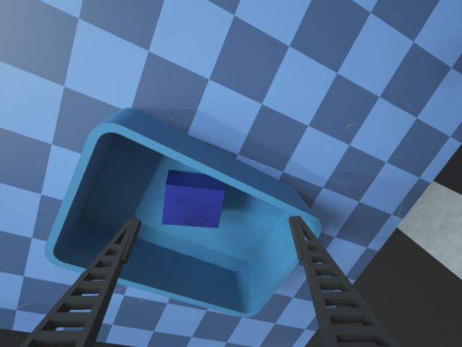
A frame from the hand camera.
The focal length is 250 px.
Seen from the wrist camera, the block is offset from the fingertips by 1.7 cm to the left.
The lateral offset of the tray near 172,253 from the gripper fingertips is 4.2 cm to the left.
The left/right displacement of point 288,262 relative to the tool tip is 5.3 cm to the right.
